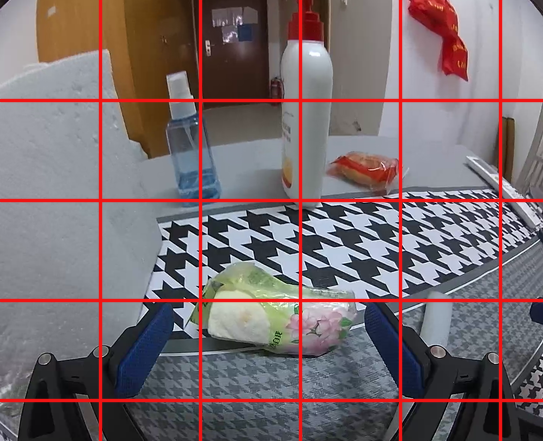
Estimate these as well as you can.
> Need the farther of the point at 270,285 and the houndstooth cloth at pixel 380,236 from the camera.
houndstooth cloth at pixel 380,236
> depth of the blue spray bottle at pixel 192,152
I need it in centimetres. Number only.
19.5
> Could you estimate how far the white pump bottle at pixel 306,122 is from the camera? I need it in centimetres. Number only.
16.5
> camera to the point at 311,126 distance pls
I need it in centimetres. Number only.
16.7
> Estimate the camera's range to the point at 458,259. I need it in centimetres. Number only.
16.5
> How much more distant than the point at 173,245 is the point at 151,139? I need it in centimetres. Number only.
96.8
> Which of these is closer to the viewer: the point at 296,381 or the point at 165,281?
point at 296,381
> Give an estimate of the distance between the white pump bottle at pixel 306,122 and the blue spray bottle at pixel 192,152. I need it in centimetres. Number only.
10.2
